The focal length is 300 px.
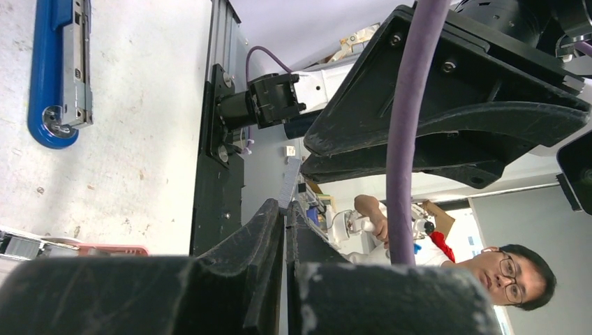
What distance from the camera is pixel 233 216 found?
52.2 cm

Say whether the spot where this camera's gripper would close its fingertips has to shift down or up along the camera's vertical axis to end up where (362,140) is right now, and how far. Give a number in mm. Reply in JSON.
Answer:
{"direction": "up", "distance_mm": 31}

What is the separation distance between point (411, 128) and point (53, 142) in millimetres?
283

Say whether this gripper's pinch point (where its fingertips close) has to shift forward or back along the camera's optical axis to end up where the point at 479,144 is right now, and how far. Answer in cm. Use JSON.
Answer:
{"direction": "forward", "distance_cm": 3.2}

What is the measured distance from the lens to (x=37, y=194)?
234mm

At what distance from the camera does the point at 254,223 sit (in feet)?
0.351

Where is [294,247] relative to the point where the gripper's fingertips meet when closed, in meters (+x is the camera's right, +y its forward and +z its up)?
(0.005, -0.063, -0.005)

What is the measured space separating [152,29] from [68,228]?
0.943ft

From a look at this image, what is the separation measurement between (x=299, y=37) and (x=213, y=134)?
1.362ft

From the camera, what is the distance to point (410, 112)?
86mm

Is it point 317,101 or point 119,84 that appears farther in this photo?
point 317,101

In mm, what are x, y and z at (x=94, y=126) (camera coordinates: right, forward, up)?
(-197, 295, 44)

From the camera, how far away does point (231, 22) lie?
2.256ft

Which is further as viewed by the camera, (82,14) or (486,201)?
(486,201)

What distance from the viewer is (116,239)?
0.293m

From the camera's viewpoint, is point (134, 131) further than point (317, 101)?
No

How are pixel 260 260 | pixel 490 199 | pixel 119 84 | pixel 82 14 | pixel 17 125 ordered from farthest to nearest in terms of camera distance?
pixel 490 199 > pixel 119 84 > pixel 82 14 > pixel 17 125 > pixel 260 260

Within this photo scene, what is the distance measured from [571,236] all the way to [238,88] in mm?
2606

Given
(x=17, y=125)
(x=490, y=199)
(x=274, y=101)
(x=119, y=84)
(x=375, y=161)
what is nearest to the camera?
(x=375, y=161)

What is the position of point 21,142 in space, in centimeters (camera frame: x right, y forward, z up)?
(-21.0, 23.0, 2.2)

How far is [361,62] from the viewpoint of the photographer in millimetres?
150

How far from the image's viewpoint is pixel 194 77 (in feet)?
1.606

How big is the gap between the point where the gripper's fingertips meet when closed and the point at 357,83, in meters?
0.071

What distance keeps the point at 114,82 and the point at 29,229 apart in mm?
175

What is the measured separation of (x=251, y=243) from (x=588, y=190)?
185mm

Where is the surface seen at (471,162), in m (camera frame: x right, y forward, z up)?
(0.106, 0.180, 0.005)

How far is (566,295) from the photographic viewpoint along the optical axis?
2.004 m
